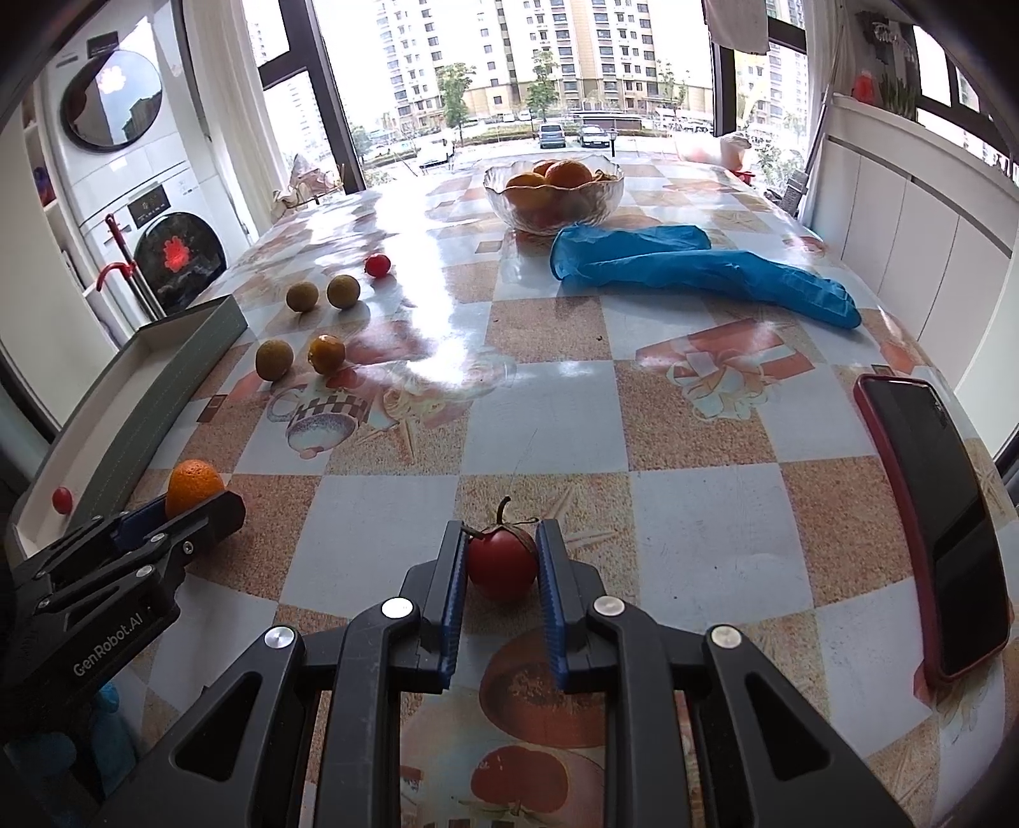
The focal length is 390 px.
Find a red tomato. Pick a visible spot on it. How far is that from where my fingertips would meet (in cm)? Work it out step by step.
Where the fingertips would meet: at (502, 543), depth ≈ 12.9 cm
Red tomato: at (500, 563), depth ≈ 10.5 cm
Ahead = object depth - fingertip depth = 10.5 - 12.9 = -2.4 cm
Right of the fingertips ≈ -0.1 cm
Down from the fingertips ≈ -0.1 cm
Total distance = sqrt(ahead^2 + right^2 + down^2) = sqrt((-2.4)^2 + (-0.1)^2 + (-0.1)^2) = 2.4 cm
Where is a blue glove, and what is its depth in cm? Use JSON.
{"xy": [702, 266], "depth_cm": 20.3}
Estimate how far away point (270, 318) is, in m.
0.291
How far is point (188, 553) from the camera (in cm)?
11.3
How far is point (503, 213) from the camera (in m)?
0.296
